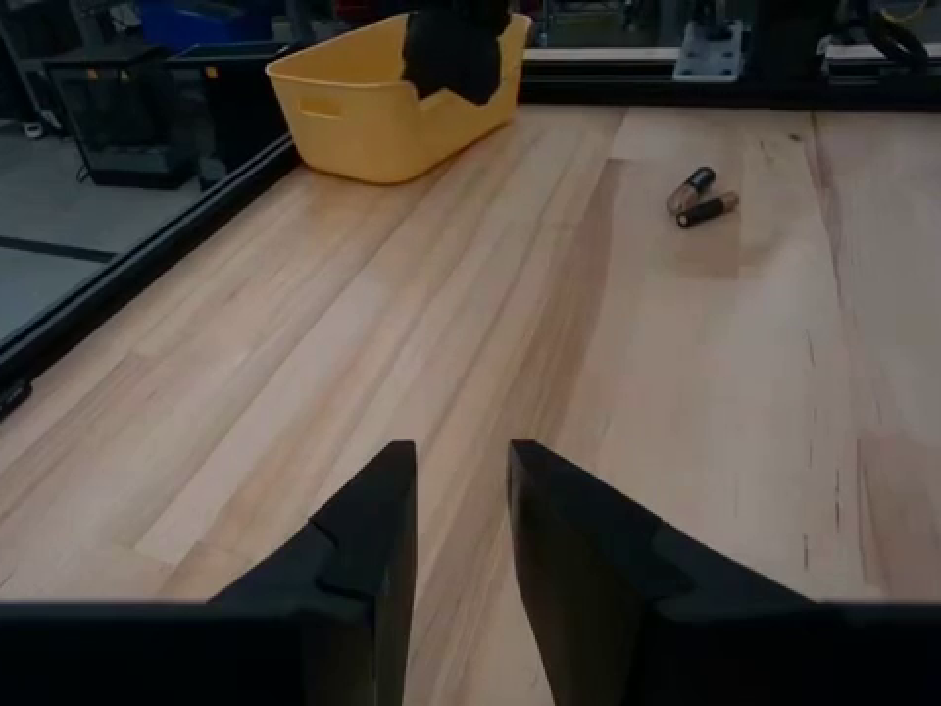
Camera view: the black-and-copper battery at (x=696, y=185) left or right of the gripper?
Right, I think.
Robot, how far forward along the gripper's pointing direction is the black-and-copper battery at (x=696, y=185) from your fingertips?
The black-and-copper battery at (x=696, y=185) is 12.9 in ahead.
